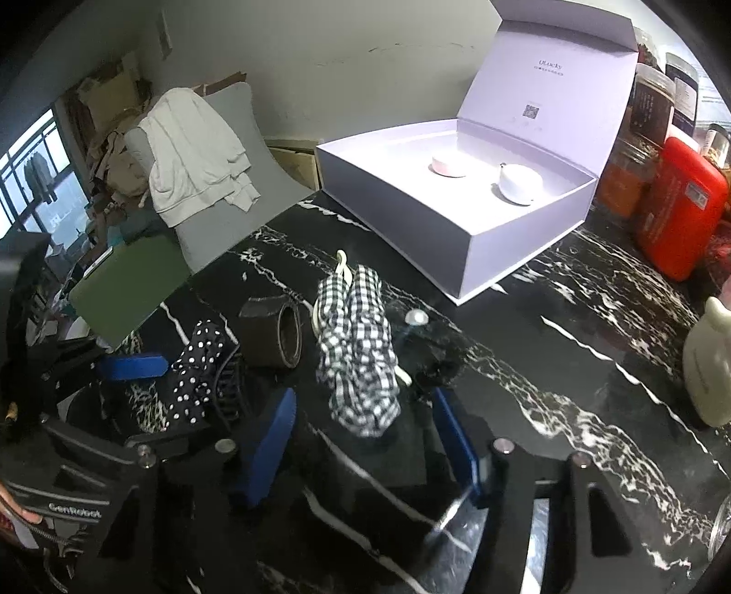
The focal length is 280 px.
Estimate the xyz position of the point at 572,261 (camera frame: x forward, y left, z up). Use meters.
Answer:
(0.210, -0.192, 0.036)

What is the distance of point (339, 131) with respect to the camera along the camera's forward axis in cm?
73.0

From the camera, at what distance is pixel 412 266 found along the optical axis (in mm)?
220

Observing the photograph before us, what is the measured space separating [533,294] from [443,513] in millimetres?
165

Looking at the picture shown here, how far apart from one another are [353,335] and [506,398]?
97mm

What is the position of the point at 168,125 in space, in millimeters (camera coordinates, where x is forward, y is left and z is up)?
(557, 564, 511)

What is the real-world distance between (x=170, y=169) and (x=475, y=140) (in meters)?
0.752

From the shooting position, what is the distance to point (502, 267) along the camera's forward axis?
7.69 inches

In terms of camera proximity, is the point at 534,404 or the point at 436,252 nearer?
the point at 534,404

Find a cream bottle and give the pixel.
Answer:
(710,366)

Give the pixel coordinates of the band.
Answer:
(279, 329)

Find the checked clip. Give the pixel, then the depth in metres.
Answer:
[359, 352], 0.122 metres

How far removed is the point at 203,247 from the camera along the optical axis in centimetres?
70.5

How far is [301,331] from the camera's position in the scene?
0.611 ft

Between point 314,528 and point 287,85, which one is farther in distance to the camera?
point 287,85

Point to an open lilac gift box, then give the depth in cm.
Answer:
[458, 228], 15.5 cm

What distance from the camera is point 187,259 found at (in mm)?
696

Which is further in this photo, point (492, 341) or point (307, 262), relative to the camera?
point (307, 262)

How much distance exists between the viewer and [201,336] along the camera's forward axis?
15.7 centimetres

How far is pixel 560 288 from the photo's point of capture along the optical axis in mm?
191

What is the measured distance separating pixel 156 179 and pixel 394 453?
2.746 feet
